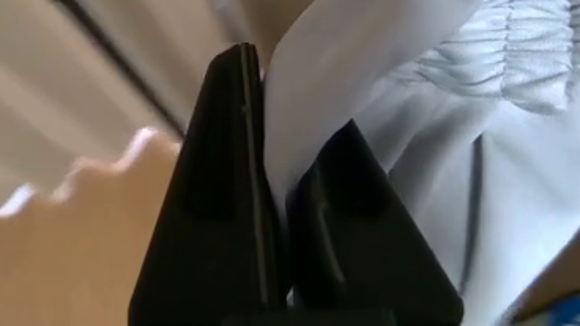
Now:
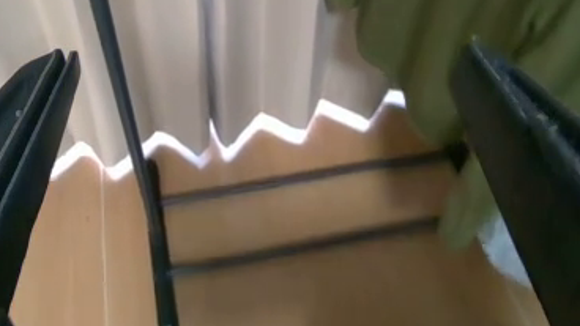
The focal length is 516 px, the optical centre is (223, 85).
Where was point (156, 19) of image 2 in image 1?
[165, 1]
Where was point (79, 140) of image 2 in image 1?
[140, 128]
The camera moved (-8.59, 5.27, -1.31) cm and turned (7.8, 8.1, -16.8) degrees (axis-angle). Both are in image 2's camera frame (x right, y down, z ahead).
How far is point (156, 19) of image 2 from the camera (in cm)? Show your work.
Match in image 1: (165, 1)
Lens distortion: small
Corrected for the turn = (165, 1) rotated by (-7.8, -8.1, 16.8) degrees = (109, 46)
Parallax in x = 109 - 156 = -47 px
Pixels from centre = 109 - 223 = -114 px
Depth = (focal length * move right - pixels from centre * move ahead) / parallax = (516 * (-8.59) - (-114) * (-1.31)) / (-47) = (-4432.44 - 149.34) / (-47) = -4581.78 / (-47) = 97.5 cm
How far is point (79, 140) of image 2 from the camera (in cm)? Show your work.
Match in image 1: (140, 128)
Lens distortion: small
Corrected for the turn = (140, 128) rotated by (-7.8, -8.1, 16.8) degrees = (42, 163)
Parallax in x = 42 - 79 = -37 px
Pixels from centre = 42 - 223 = -181 px
Depth = (focal length * move right - pixels from centre * move ahead) / parallax = (516 * (-8.59) - (-181) * (-1.31)) / (-37) = (-4432.44 - 237.11) / (-37) = -4669.55 / (-37) = 126.2 cm
